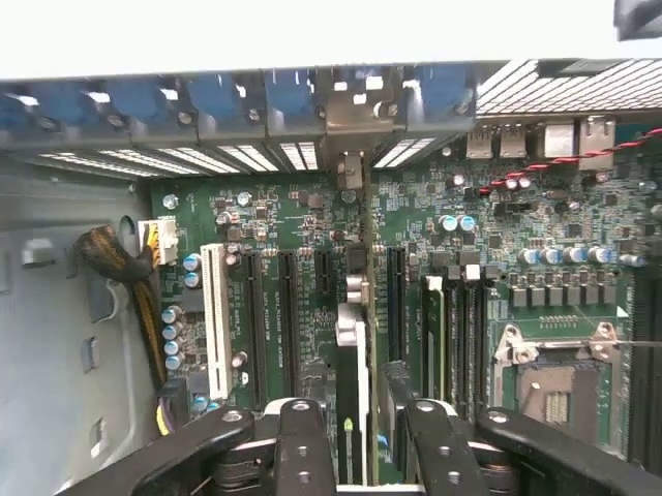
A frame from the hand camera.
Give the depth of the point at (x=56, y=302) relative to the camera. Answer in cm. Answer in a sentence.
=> Seen from the camera, the point at (x=56, y=302) lies at a depth of 15.8 cm.
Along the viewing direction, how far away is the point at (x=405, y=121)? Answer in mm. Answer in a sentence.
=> The range from the camera to the point at (x=405, y=121) is 121 mm.
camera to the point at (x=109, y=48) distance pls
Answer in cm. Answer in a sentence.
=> In this image, the depth of the point at (x=109, y=48) is roughly 7.7 cm.
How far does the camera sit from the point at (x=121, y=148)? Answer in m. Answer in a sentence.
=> The point at (x=121, y=148) lies at roughly 0.129 m from the camera.
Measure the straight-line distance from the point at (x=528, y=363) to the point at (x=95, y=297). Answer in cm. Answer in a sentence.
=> The point at (x=95, y=297) lies at a distance from the point at (x=528, y=363) of about 23.3 cm.
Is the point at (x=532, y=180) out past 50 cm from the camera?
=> No.
